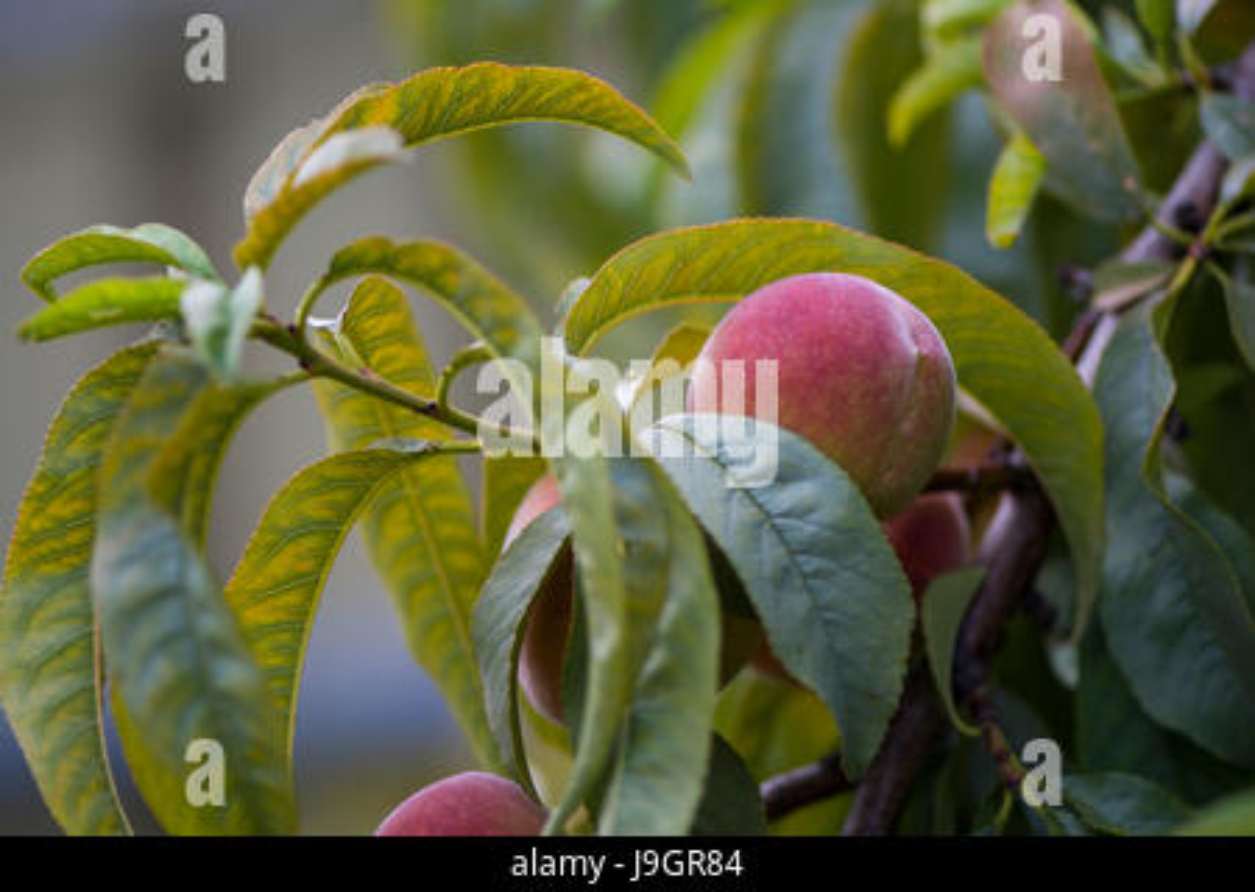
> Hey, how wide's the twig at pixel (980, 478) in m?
Approximately 0.007 m.
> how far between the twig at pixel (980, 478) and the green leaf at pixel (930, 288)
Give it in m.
Approximately 0.074 m.
